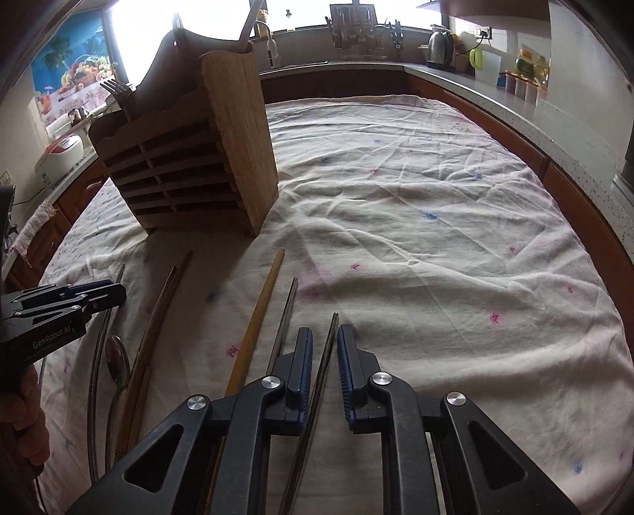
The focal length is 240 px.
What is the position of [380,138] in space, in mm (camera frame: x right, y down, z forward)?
(75, -172, 275)

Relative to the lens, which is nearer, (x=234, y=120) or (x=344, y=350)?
(x=344, y=350)

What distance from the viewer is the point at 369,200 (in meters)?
0.193

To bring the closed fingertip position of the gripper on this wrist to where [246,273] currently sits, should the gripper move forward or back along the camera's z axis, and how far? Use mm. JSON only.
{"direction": "forward", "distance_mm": 31}

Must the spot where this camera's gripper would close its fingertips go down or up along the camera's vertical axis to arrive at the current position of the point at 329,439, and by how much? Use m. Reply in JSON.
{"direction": "down", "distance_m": 0.041}

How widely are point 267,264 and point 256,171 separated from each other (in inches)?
2.77

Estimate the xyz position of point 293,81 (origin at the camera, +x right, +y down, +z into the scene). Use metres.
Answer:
(-0.129, -0.865, 0.858)

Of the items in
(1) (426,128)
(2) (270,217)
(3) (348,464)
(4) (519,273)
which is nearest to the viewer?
(3) (348,464)

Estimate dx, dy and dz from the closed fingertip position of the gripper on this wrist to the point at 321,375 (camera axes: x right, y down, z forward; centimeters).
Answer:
(-0.1, 1.5, -1.5)

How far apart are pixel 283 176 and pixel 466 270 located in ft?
0.616

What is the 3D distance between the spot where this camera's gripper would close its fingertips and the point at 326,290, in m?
0.030

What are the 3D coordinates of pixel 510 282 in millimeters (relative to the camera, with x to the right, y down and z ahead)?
(127, 7, 129)

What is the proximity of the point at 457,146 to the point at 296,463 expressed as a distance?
35.4cm

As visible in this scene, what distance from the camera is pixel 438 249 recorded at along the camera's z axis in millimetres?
154

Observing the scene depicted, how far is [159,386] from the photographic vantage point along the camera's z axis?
0.113m

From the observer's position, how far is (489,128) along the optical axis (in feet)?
1.159

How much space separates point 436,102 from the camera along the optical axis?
0.354 metres

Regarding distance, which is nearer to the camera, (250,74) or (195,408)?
(195,408)

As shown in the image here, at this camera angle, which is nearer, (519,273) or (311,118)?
(519,273)

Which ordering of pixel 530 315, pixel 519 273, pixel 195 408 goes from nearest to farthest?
pixel 195 408 → pixel 530 315 → pixel 519 273

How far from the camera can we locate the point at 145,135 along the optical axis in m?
0.116

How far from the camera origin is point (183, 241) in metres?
0.189

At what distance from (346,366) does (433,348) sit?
0.180 feet

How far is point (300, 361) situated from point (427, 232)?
128mm

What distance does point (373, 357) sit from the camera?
0.095 metres

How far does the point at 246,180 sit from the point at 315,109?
306 millimetres

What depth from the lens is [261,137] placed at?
0.162 meters
